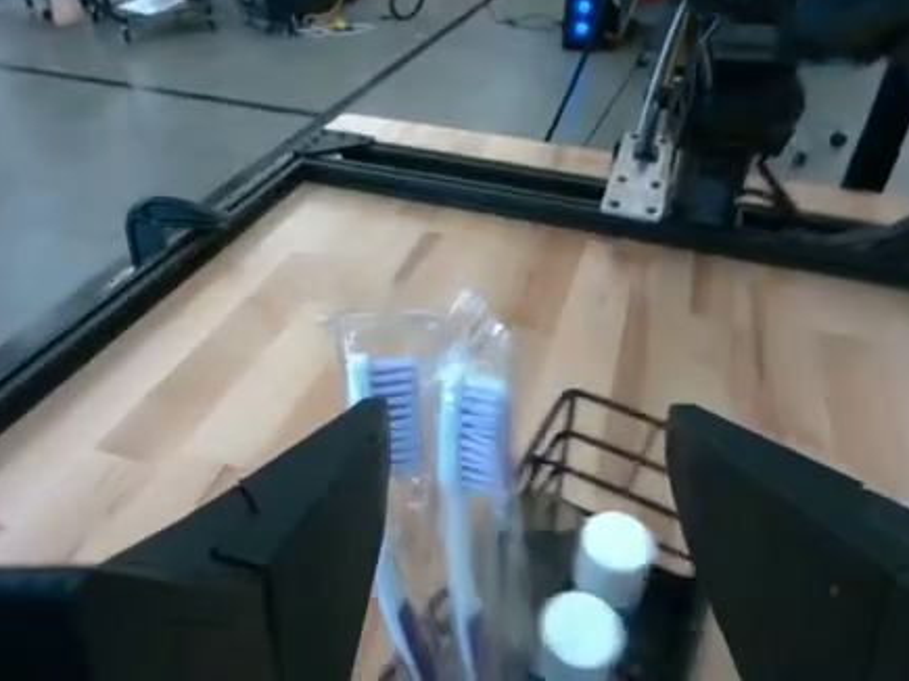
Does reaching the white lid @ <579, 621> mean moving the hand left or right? Easy: right.
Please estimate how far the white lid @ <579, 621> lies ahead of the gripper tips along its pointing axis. Approximately 3.7in.
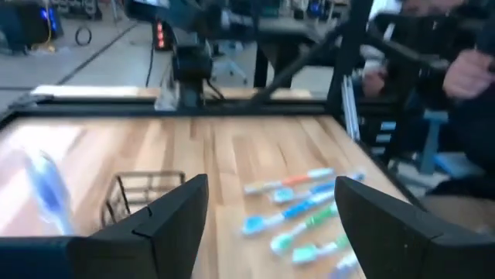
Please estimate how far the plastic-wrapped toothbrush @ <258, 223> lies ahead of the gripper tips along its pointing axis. Approximately 8.1in.
